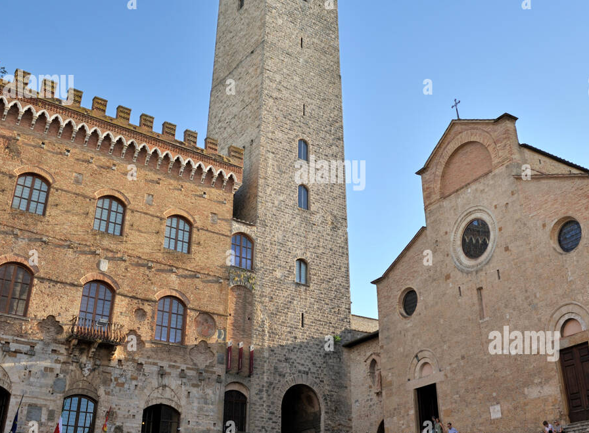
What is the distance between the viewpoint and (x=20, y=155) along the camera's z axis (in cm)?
2230

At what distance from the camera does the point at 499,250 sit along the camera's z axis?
20978mm

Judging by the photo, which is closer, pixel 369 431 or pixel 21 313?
pixel 21 313

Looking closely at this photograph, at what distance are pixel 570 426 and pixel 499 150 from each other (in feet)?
31.8

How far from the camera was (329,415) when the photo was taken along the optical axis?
1046 inches

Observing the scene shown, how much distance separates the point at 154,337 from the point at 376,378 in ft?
31.2

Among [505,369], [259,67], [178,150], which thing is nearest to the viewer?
[505,369]

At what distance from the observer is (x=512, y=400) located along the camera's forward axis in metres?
19.1

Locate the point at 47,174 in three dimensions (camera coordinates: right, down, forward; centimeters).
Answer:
(-885, -153, 2262)

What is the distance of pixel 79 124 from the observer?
2366cm

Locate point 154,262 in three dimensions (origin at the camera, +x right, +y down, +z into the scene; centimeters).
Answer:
(-530, 174, 2380)

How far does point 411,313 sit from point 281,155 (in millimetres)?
10248

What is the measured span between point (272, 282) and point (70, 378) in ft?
30.6

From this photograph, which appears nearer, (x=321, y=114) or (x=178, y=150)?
(x=178, y=150)

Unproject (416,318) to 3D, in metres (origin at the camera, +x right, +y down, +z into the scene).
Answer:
(4.75, 3.96, 23.76)

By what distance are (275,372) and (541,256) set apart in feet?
38.9

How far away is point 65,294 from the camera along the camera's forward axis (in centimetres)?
2154

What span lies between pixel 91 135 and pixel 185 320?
26.2ft

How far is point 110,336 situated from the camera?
21.6m

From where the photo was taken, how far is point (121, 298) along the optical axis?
22576 mm

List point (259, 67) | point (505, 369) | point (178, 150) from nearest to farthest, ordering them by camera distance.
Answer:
point (505, 369) → point (178, 150) → point (259, 67)

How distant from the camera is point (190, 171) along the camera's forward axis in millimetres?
26061

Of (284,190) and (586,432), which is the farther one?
(284,190)
